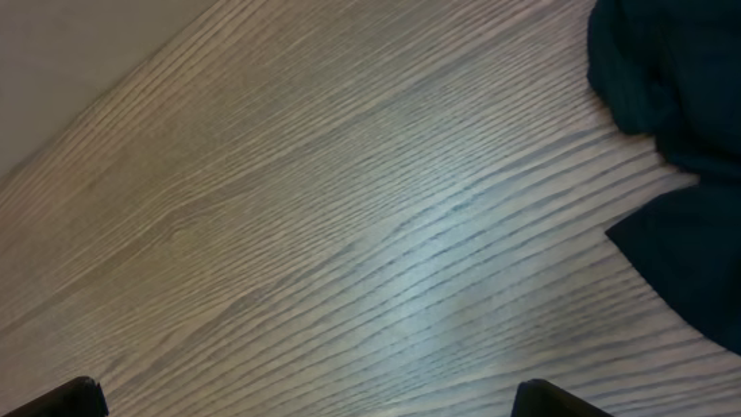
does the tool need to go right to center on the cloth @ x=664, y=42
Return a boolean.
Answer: True
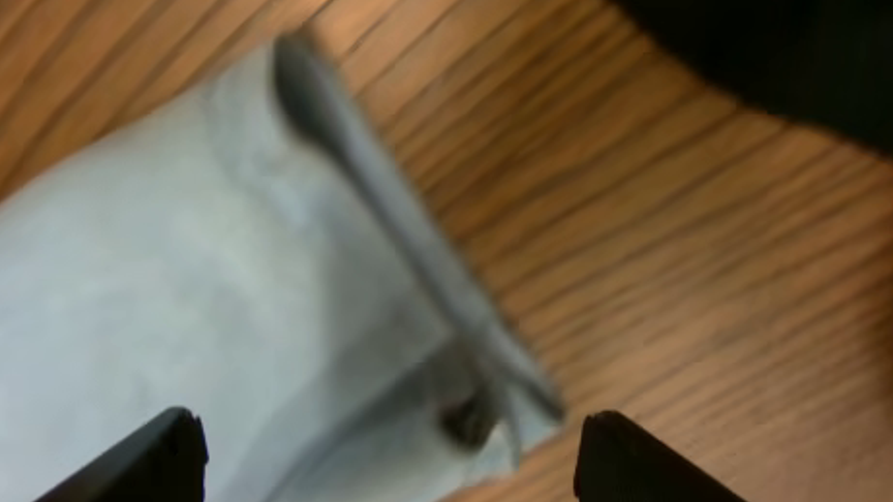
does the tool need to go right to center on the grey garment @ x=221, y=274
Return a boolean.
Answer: False
